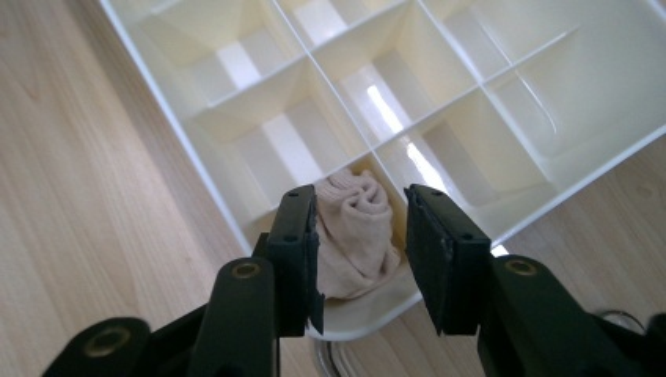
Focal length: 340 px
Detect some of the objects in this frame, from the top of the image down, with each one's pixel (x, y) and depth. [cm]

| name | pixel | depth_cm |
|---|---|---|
| white plastic compartment organizer | [509, 109] | 21.4 |
| beige sock | [357, 255] | 14.9 |

